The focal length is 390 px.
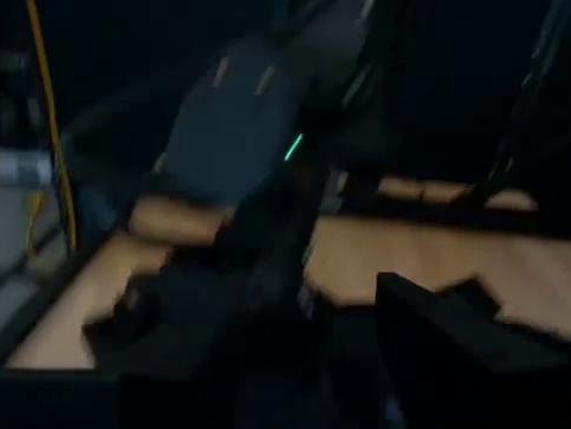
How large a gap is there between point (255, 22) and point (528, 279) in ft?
3.070

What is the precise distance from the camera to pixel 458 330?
69 millimetres

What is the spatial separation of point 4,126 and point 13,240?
2.641ft

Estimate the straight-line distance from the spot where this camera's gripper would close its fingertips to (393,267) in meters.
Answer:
0.451

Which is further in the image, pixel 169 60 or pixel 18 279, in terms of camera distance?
pixel 18 279

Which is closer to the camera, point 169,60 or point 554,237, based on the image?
point 554,237

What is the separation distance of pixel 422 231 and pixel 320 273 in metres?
0.216

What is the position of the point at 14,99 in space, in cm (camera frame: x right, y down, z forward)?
(-167.5, -71.1, 228.7)

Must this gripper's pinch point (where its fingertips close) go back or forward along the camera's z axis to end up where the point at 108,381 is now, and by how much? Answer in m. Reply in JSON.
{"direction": "back", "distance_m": 0.076}

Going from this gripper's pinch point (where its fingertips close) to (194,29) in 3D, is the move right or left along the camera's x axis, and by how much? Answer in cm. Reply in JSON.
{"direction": "left", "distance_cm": 27.0}

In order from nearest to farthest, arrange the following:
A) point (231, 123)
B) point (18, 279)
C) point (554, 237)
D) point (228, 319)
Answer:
point (228, 319) → point (231, 123) → point (554, 237) → point (18, 279)

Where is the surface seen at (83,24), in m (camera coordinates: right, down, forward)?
(-0.609, -0.573, 1.129)

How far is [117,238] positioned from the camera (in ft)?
1.784

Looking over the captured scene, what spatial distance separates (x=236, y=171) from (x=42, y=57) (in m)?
1.347

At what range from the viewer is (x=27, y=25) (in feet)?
3.760

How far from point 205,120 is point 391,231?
0.481 meters

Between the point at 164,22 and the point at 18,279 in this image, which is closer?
the point at 164,22

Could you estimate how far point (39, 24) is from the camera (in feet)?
3.766

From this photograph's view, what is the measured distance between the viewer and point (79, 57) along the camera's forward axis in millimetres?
1180

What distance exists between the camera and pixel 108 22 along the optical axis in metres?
1.120

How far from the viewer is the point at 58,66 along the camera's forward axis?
1.200 m

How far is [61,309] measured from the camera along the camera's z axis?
41.4 centimetres

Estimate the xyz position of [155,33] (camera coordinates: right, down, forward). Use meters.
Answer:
(-0.388, -0.535, 1.124)

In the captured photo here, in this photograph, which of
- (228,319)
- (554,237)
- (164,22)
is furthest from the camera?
(164,22)

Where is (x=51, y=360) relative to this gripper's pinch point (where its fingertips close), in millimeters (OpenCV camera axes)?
(-232, 122, 249)

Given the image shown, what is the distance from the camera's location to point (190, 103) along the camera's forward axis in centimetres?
19.7
